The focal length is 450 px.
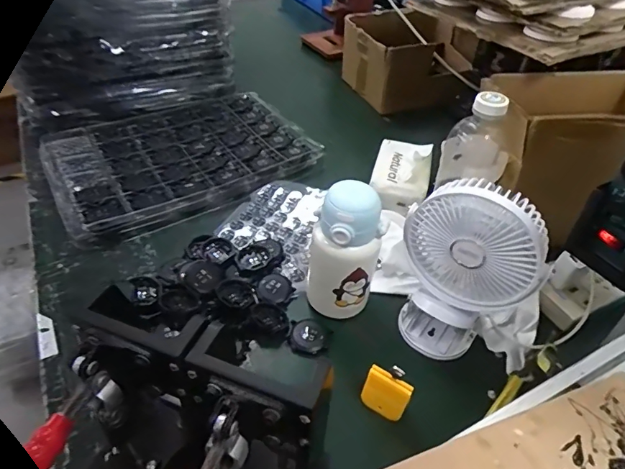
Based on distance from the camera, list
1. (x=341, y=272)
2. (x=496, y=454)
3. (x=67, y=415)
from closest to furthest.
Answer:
(x=67, y=415) → (x=496, y=454) → (x=341, y=272)

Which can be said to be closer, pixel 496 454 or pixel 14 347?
pixel 496 454

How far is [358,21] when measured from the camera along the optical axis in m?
1.060

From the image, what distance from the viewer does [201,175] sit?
79.9cm

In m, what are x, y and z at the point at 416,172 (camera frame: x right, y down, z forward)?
(0.168, -0.100, 0.724)

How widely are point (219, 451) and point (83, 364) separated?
10.3 cm

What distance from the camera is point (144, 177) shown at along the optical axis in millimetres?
771

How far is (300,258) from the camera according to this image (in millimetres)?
660

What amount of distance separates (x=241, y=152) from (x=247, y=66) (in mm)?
373

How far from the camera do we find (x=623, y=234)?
1.475 feet

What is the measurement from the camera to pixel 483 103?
0.561 m

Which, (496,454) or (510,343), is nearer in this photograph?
(496,454)

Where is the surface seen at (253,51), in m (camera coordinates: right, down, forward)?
(-0.150, -0.466, 1.134)

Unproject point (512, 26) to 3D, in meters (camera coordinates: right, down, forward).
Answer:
(0.316, -0.328, 0.705)

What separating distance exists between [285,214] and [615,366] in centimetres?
48.0

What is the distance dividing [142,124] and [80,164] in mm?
163

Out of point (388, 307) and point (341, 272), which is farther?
point (388, 307)

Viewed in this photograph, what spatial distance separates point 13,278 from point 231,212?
106.8 centimetres

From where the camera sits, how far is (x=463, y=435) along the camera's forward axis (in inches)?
13.12

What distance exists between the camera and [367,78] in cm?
101.7

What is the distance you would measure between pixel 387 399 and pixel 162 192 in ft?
1.637

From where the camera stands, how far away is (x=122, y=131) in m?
0.894

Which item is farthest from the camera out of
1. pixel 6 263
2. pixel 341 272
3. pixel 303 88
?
pixel 6 263
